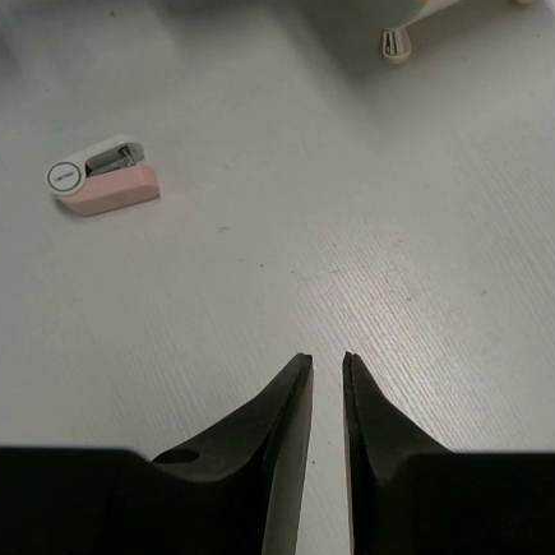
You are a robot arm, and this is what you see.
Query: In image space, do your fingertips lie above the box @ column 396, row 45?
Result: no
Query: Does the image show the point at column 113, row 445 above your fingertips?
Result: no
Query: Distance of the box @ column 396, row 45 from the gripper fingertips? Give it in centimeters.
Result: 32.3
